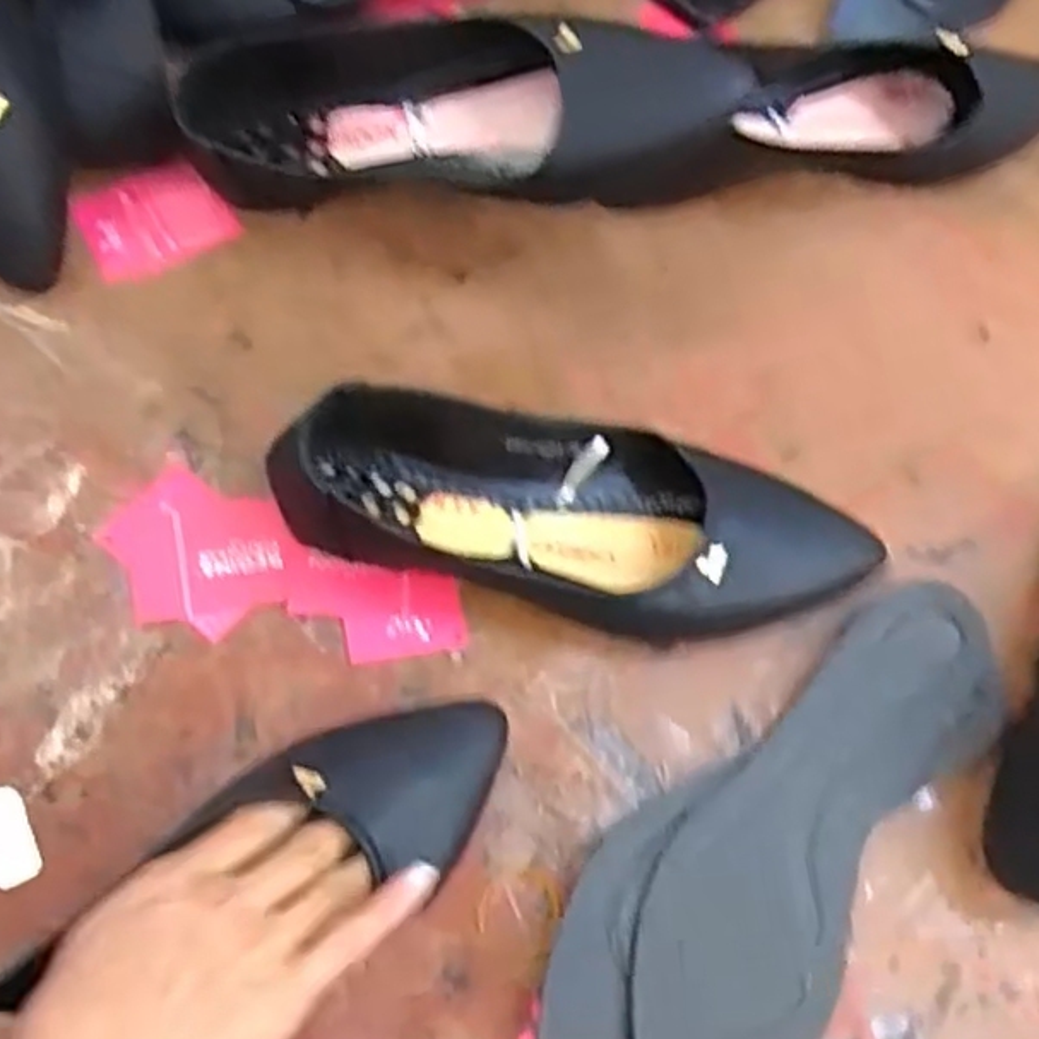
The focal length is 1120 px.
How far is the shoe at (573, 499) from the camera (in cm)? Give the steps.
Edges: (281, 432), (850, 590)
Actual size across the view ≈ 26.0 cm
Size in pixels = √((850 - 281)² + (590 - 432)²) = 591 px
Distance = focal length · actual size / size in pixels = 1120 · 26.0 / 591 = 49.3 cm
